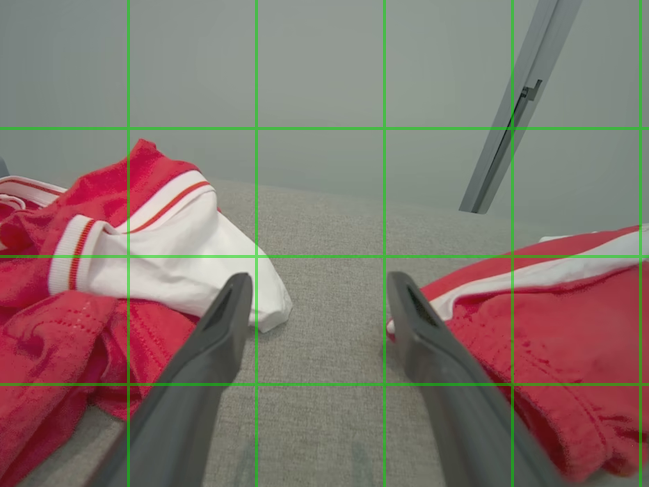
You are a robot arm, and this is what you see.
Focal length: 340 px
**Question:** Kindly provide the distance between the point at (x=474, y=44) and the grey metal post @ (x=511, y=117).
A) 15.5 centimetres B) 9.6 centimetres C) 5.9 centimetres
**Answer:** A

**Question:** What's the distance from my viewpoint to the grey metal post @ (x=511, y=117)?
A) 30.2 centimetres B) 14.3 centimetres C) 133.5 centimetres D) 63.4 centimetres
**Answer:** D

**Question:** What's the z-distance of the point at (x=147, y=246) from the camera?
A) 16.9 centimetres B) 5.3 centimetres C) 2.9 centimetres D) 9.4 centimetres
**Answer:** A

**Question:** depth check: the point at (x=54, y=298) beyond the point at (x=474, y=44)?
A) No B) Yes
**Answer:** A

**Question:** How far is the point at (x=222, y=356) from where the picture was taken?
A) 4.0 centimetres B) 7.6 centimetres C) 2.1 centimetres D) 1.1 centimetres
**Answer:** B

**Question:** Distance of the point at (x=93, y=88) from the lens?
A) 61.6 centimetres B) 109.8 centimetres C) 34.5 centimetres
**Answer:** A

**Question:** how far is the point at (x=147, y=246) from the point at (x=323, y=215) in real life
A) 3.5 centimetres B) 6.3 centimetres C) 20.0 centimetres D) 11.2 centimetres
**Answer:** C

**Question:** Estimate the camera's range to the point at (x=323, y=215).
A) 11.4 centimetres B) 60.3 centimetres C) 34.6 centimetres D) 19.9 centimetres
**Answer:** C

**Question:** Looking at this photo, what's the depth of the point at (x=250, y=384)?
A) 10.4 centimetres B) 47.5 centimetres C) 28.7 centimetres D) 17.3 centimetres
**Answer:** D

